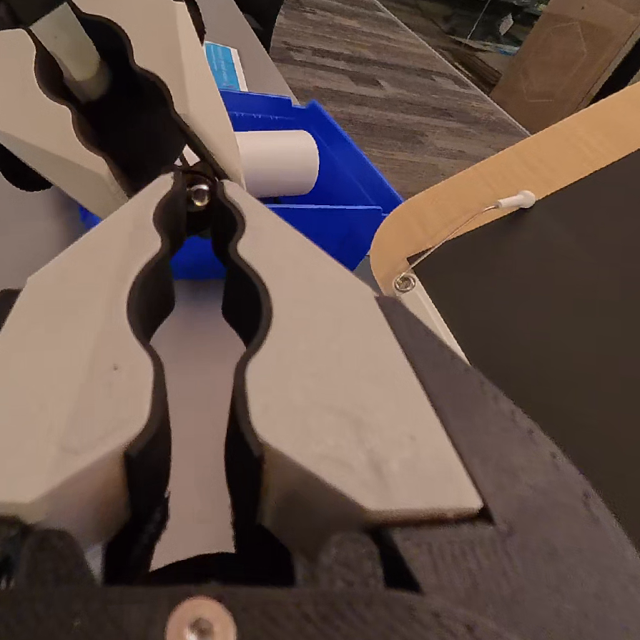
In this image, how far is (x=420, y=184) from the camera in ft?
8.06

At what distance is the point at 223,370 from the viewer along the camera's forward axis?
478mm

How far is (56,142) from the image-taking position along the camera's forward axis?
0.15 meters

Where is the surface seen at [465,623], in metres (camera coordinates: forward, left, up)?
(0.059, -0.012, -0.026)

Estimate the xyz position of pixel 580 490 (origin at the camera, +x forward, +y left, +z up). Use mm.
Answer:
(77, -28, -18)

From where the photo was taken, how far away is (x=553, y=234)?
0.35 meters

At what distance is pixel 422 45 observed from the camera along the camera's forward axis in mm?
4053

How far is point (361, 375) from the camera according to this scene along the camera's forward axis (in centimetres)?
8.5

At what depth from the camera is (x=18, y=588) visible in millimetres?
53

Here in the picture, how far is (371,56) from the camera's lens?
3.47 m

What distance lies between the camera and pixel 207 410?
44.6cm
